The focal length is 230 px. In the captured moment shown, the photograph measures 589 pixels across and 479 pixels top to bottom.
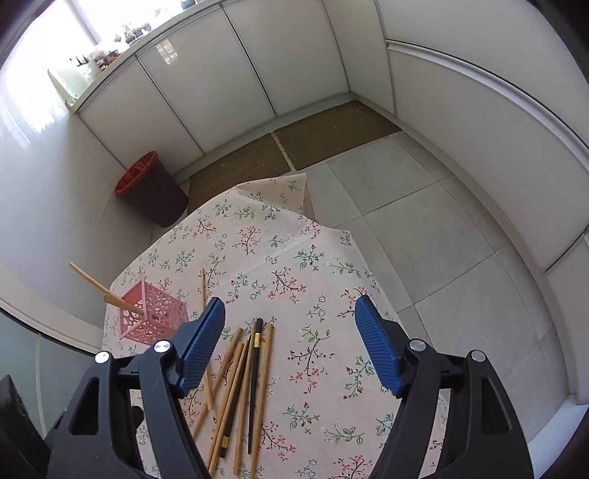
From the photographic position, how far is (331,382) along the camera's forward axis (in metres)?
0.225

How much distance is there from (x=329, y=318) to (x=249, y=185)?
325mm

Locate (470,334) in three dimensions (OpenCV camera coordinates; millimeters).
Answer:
(417, 210, 369)

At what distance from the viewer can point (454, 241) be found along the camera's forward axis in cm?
49.5

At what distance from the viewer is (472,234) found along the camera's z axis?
48.2 cm

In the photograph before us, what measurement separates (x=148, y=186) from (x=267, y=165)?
1.676ft

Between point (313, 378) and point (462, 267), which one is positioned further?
point (462, 267)

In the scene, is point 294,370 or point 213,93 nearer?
point 294,370

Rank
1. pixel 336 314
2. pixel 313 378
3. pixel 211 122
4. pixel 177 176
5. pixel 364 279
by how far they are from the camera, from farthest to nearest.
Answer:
pixel 177 176, pixel 211 122, pixel 364 279, pixel 336 314, pixel 313 378

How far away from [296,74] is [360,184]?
61.3cm

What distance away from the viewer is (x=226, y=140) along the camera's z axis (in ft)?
3.299

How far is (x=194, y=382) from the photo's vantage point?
6.3cm

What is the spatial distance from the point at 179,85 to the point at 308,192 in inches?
30.36

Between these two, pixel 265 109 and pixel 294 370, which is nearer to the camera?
pixel 294 370

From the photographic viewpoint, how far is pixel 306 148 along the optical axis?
89.5 cm

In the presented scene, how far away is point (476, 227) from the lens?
1.589ft

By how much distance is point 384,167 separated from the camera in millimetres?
708

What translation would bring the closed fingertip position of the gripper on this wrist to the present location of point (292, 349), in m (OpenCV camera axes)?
(0.001, 0.095, 0.134)

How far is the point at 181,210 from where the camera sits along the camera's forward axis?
960 millimetres

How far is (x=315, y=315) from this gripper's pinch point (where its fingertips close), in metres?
0.160

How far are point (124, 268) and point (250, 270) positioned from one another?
720 mm

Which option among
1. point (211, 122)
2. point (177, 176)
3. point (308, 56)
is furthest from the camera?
point (177, 176)

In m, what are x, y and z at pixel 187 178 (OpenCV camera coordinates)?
(-0.560, -0.358, 1.116)

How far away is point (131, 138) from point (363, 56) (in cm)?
107.9

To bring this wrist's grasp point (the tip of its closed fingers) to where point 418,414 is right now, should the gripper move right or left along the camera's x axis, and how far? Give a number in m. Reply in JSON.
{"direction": "right", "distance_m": 0.034}

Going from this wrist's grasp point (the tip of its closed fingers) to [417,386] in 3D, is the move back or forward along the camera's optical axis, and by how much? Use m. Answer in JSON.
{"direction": "back", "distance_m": 0.077}

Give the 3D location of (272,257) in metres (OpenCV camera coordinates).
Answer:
(-0.028, 0.020, 0.349)
